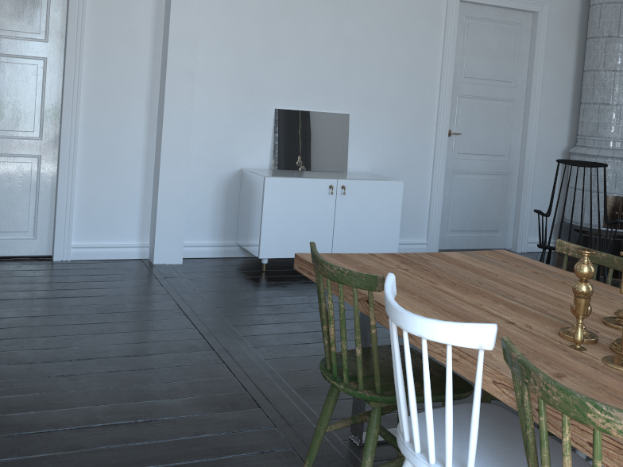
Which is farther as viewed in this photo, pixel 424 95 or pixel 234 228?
pixel 424 95

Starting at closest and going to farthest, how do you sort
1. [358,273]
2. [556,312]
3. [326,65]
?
1. [358,273]
2. [556,312]
3. [326,65]

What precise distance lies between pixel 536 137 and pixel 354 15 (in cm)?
229

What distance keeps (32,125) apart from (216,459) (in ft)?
10.9

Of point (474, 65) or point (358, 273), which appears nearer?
point (358, 273)

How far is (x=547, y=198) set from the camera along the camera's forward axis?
7.08 metres

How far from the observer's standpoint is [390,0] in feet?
19.5

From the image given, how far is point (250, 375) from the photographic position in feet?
11.2

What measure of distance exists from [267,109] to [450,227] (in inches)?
86.4

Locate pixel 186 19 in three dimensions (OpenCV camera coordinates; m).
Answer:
(-0.94, -1.59, 5.05)

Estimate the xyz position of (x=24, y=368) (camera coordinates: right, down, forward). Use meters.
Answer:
(-1.31, 0.61, 3.27)

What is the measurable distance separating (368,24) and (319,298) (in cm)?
408

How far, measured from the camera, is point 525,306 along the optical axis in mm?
2287

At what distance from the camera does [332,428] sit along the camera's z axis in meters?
2.51

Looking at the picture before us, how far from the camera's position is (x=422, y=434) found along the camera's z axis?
1.97m

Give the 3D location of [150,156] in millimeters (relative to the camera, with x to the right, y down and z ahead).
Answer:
(-1245, -590, 5357)

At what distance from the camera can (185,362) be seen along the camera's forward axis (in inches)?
138

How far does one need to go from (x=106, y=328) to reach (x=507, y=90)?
14.9 ft

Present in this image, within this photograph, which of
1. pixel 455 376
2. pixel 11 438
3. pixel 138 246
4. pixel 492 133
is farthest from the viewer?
pixel 492 133

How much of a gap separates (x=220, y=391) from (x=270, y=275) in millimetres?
2119

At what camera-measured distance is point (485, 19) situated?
21.1 feet

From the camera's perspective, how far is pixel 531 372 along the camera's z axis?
144 cm

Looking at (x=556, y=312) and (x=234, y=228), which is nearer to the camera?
(x=556, y=312)
